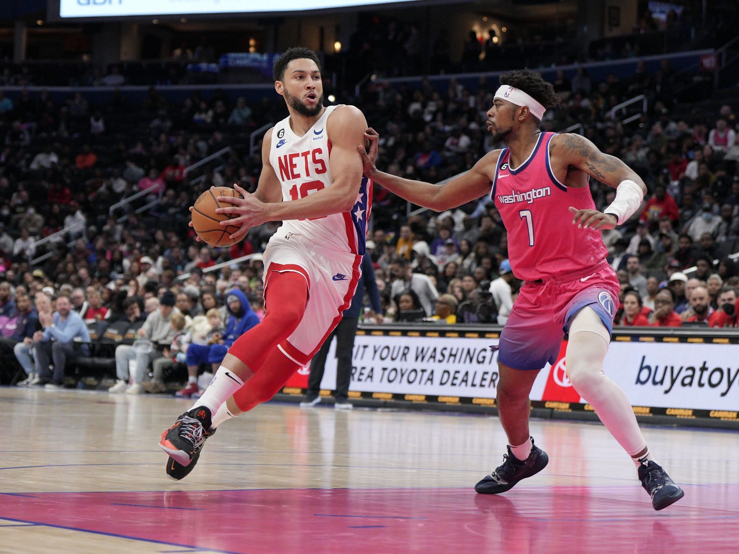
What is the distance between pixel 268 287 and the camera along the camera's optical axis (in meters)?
5.06

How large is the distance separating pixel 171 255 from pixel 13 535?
18.3m

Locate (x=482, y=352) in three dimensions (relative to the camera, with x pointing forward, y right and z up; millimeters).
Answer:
(12213, 1318, -887)

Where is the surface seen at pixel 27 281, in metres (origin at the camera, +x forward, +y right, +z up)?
(20.62, -6.71, -0.09)

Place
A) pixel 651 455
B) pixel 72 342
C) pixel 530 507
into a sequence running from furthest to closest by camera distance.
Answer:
1. pixel 72 342
2. pixel 651 455
3. pixel 530 507

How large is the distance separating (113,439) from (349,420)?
3329 millimetres

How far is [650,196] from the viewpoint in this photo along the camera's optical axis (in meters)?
17.2

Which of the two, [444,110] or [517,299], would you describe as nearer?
[517,299]

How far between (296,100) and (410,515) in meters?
2.30

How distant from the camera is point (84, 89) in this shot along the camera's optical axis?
32.5 metres

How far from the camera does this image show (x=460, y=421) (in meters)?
10.6

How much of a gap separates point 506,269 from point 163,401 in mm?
4543

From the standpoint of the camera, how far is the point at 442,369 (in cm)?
1262

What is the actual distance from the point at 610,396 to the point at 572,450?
10.2ft

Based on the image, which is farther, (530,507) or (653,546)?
(530,507)

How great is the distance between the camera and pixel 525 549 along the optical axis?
10.4 ft

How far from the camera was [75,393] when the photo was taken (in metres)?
14.2

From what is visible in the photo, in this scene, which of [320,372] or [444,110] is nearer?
[320,372]

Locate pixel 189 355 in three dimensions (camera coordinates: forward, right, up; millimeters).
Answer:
(14138, -2428, -1063)

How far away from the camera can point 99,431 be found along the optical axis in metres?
7.61

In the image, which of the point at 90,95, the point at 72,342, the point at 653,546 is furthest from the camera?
the point at 90,95

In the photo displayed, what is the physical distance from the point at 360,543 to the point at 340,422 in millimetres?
6408

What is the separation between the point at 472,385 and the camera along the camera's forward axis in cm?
1227
